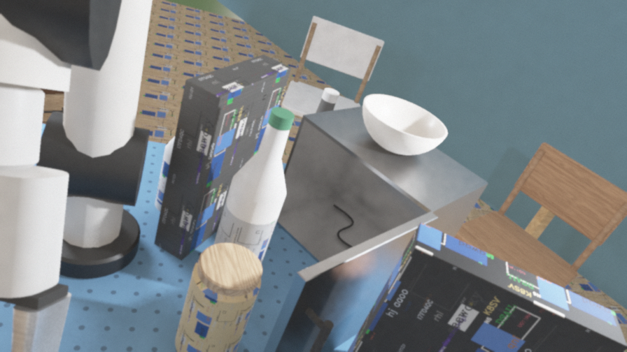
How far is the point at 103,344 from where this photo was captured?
585 millimetres

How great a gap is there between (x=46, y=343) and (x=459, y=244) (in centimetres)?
37.9

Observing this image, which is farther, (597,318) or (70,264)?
(70,264)

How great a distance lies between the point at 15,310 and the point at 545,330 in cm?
43.9

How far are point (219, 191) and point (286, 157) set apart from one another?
7.275 feet

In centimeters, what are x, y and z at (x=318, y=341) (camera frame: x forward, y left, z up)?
(50.8, -0.5, -17.8)

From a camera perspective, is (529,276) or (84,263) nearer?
(529,276)

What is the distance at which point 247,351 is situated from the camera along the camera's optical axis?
0.642 metres

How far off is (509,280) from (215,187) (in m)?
0.436

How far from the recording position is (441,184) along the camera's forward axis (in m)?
0.744

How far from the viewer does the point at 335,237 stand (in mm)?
905

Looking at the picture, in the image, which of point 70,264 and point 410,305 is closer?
point 410,305

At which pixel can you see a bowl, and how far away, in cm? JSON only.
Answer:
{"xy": [404, 121], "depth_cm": 84.9}

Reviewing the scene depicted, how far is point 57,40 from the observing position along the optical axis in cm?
22.4

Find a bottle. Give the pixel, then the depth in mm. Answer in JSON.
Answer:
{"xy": [257, 191], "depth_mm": 609}

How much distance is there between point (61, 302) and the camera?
25.0cm

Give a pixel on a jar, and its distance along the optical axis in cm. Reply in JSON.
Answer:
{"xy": [219, 299], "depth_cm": 52.8}

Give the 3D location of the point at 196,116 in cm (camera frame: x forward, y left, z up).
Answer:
(62.0, 15.4, 7.8)

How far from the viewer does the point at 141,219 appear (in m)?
0.786

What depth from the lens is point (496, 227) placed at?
210.2cm

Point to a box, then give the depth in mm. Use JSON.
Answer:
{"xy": [215, 147], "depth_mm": 649}
